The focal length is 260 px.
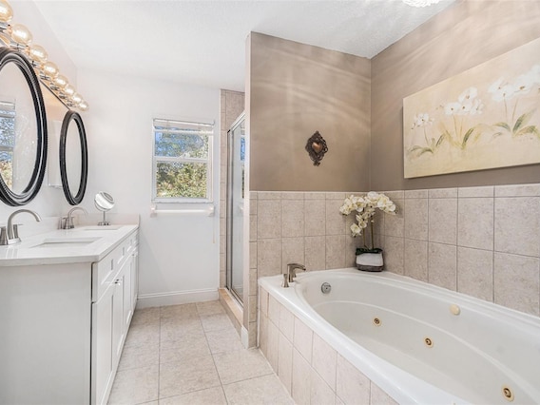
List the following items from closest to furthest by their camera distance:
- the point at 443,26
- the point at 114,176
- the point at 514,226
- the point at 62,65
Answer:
the point at 514,226 < the point at 443,26 < the point at 62,65 < the point at 114,176

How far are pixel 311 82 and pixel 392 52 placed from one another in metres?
0.71

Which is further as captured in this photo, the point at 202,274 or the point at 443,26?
the point at 202,274

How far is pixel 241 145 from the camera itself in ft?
8.25

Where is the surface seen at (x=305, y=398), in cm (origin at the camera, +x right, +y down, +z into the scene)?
(18, 102, 133)

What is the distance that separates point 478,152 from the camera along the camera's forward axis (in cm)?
154

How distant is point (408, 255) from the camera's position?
6.47ft

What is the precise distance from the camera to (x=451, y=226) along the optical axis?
1676 mm

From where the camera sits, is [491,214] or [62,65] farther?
[62,65]

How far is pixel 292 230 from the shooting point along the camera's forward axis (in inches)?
80.8

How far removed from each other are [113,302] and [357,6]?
2.44 metres

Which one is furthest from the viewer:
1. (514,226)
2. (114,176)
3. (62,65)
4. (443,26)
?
(114,176)

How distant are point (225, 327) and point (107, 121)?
7.65 feet

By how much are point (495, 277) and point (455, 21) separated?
1595mm

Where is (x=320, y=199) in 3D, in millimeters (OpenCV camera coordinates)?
(423, -27, 2149)

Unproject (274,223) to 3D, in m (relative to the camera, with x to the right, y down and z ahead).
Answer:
(0.03, 0.17, 2.00)

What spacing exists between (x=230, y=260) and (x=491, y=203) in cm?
232

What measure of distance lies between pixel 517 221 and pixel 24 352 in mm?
2406

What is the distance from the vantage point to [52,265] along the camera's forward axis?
3.56 ft

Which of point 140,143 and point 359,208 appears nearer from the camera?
point 359,208

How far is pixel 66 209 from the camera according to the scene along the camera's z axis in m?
2.34

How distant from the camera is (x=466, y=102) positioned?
1.59 metres

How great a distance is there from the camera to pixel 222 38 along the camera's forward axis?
2.05 m
